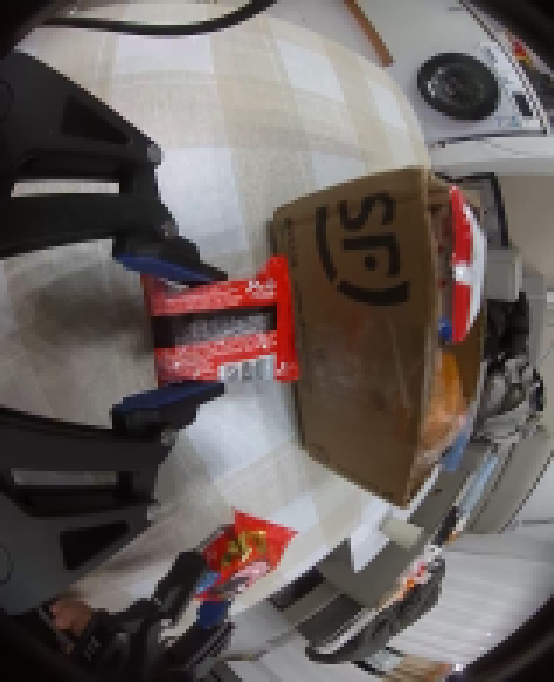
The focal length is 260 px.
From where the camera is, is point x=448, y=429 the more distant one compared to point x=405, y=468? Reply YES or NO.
YES

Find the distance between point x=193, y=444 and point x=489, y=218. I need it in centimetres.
roughly 207.9 centimetres

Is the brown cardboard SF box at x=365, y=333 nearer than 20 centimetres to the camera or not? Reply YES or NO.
YES

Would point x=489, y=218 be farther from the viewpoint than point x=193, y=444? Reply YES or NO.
YES

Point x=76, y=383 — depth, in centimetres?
roughly 10.0 centimetres

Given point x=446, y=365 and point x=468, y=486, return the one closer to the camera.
point x=446, y=365

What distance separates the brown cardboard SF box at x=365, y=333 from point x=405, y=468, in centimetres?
roughly 8.0 centimetres

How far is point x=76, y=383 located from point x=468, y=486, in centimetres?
roughly 220.5 centimetres

